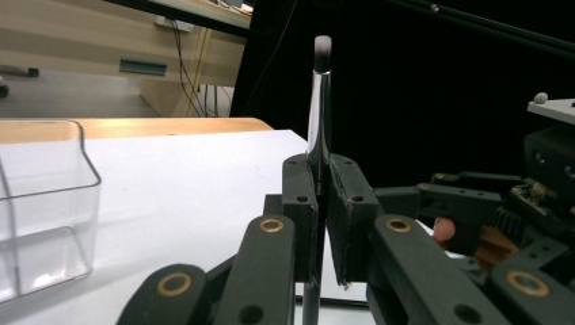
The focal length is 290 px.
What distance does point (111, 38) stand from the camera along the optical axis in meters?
1.23

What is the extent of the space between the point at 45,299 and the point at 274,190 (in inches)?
10.56

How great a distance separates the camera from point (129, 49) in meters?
1.30

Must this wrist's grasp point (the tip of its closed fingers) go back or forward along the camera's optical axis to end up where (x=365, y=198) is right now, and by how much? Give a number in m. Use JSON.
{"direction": "back", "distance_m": 0.032}

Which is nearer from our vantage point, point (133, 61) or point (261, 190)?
point (261, 190)

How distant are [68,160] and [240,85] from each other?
1372mm

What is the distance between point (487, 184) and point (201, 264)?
0.23m

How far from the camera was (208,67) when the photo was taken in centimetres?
161.6

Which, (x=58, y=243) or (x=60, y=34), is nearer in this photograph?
(x=58, y=243)

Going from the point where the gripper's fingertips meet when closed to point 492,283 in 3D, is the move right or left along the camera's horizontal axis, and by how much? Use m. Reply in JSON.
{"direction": "right", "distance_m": 0.028}

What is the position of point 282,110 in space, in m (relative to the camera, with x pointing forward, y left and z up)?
(1.532, 0.022, 0.268)

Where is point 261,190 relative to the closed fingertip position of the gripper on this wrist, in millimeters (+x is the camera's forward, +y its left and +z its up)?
(291, 46, -33)

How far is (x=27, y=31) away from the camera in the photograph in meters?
1.05

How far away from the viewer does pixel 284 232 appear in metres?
0.07

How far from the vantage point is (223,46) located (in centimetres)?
160.7

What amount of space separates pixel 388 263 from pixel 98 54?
150.6 centimetres

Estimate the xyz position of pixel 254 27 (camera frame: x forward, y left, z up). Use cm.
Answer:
(139.4, 15.6, 63.9)

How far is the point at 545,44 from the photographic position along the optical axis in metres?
0.80

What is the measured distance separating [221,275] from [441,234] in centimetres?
18.1

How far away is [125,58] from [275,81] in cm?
69.9

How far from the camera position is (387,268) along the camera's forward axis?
64 millimetres

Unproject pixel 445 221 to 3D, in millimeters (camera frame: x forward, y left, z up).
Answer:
(196, -107, -40)

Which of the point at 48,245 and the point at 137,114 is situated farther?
the point at 137,114

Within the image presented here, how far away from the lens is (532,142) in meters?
0.18

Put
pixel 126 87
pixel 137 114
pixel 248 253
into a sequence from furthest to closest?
pixel 126 87 > pixel 137 114 > pixel 248 253

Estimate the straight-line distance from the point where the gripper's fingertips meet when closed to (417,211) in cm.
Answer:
11.7

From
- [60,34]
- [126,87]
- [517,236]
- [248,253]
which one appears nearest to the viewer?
[248,253]
